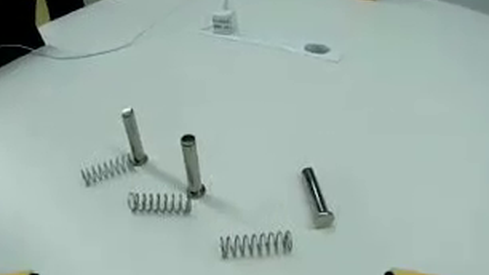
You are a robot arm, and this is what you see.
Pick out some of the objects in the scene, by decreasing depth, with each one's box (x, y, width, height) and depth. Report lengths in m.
metal pin: [121, 107, 28, 59], 0.316 m
metal spring: [82, 153, 52, 34], 0.306 m
metal spring: [128, 192, 64, 22], 0.278 m
metal pin: [181, 134, 25, 64], 0.277 m
metal pin: [302, 166, 32, 63], 0.236 m
metal spring: [219, 230, 73, 29], 0.236 m

